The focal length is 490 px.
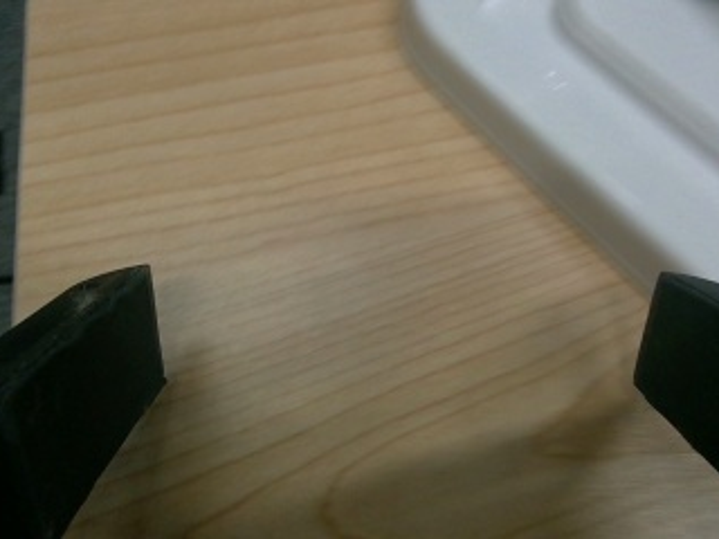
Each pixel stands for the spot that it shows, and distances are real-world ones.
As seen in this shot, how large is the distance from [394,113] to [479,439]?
8.7cm

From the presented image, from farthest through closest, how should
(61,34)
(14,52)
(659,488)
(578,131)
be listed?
(14,52), (61,34), (578,131), (659,488)

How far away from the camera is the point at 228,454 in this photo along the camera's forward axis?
99mm

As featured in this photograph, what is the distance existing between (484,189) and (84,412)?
0.100m

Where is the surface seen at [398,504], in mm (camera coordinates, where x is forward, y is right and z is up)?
(96, 8, -46)

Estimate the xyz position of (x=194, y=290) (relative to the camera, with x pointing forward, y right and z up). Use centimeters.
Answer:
(11.3, -3.8, -0.5)

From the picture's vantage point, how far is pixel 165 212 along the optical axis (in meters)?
0.121

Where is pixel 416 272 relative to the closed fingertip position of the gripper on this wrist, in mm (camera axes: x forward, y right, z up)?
(2, 6, 7)

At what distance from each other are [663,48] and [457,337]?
10.6cm

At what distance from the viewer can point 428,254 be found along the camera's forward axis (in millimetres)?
118

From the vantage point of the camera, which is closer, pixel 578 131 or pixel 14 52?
pixel 578 131

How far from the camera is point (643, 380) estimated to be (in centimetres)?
8.5

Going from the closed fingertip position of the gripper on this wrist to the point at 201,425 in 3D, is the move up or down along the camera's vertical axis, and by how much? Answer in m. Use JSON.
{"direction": "down", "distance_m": 0.025}

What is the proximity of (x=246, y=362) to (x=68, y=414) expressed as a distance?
44 mm

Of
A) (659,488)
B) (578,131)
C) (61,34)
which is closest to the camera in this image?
(659,488)

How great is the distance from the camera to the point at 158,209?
0.398 feet

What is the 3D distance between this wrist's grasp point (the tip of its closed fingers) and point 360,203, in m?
0.027

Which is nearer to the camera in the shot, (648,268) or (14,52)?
(648,268)

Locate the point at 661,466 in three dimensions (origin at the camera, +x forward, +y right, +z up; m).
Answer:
(0.099, 0.061, -0.040)

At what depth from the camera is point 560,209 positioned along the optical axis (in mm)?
122

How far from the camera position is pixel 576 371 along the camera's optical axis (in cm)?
10.7

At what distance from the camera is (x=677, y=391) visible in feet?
0.254

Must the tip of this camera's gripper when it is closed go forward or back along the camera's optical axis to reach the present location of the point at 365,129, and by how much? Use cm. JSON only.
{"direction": "forward", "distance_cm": 1.9}

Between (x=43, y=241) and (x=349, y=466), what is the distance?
0.090m

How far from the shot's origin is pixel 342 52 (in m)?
0.144

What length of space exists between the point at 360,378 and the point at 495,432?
1.19 inches

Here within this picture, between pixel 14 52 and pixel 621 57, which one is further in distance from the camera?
pixel 14 52
